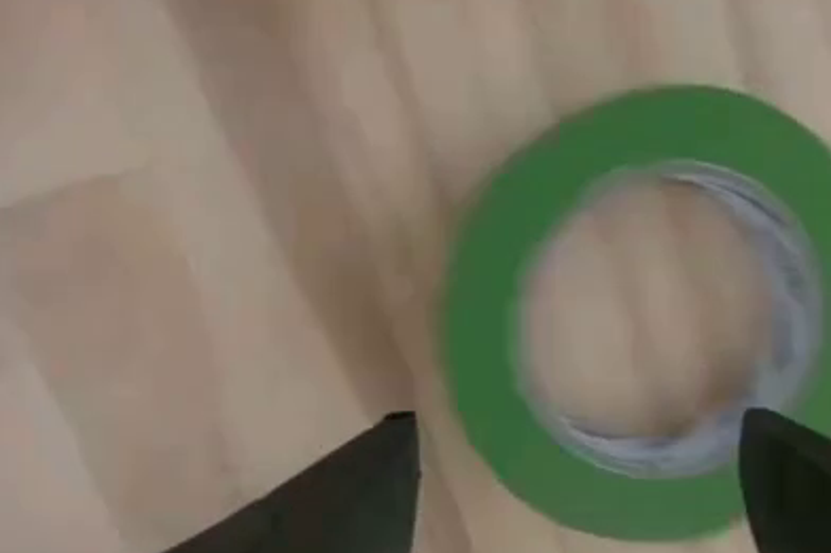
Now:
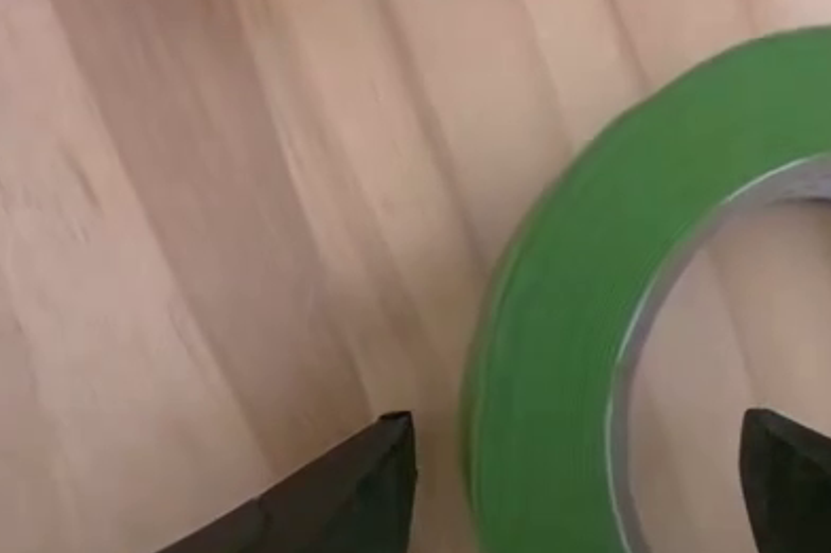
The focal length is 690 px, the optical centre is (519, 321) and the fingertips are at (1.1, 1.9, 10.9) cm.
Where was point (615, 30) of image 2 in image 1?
[533, 52]
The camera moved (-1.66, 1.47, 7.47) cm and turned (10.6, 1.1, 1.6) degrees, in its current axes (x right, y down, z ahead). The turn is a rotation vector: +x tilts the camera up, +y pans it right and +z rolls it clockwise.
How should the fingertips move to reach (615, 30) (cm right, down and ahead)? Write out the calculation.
In image 1: (533, 52)
Lens distortion: small
Corrected for the turn = (533, 52) rotated by (-10.6, -1.1, -1.6) degrees = (514, 191)
Disparity in y = 191 - 30 = 161 px
Pixels from centre = 191 - 321 = -130 px
Depth = (focal length * move down - pixels from centre * move ahead) / disparity = (690 * 1.47 - (-130) * 7.47) / 161 = (1014.3 - (-971.1)) / 161 = 1985.4 / 161 = 12.3 cm
Right of the camera = (x - centre x) * depth / focal length = (615 - 519) * 12.3 / 690 = 1.7 cm
Down from the camera = (y - centre y) * depth / focal length = (30 - 321) * 12.3 / 690 = -5.2 cm
Offset = (right, down, depth) - fingertips = (1.7, -5.2, 12.3) - (1.1, 1.9, 10.9) = (0.6, -7.1, 1.4) cm
Would the fingertips close on that exact spot? no
